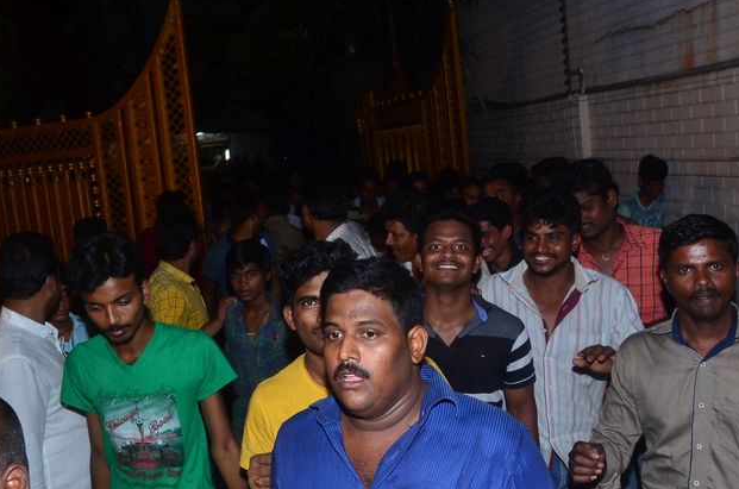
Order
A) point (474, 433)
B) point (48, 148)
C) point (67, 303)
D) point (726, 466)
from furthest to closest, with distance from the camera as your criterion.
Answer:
point (48, 148), point (67, 303), point (726, 466), point (474, 433)

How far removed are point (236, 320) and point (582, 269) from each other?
2.06 m

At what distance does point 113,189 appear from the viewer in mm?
9324

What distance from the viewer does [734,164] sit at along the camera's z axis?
274 inches

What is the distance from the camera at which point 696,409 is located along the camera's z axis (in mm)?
3338

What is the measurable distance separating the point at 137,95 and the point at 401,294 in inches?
284

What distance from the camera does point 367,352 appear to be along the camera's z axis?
8.01ft

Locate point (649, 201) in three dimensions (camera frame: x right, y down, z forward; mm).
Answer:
(2487, -378, 8167)

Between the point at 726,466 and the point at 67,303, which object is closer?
the point at 726,466

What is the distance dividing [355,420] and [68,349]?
11.0ft

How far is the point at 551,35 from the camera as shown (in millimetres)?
10914

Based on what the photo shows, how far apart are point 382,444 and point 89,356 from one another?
1796 millimetres

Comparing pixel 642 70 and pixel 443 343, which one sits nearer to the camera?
pixel 443 343

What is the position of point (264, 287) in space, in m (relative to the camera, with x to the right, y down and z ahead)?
(-0.63, 0.26, 5.38)

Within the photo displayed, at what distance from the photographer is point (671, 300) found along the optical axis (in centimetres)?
566

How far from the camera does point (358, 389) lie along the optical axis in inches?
94.7

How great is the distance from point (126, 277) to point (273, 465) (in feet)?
4.39

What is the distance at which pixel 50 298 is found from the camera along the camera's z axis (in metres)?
4.07

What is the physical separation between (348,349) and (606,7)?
25.5 ft

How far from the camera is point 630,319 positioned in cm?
442

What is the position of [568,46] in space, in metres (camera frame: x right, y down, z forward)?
(2.25, -2.24, 10.43)

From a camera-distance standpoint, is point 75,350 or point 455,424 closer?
point 455,424

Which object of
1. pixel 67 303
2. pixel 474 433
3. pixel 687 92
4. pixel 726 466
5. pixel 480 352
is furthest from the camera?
pixel 687 92
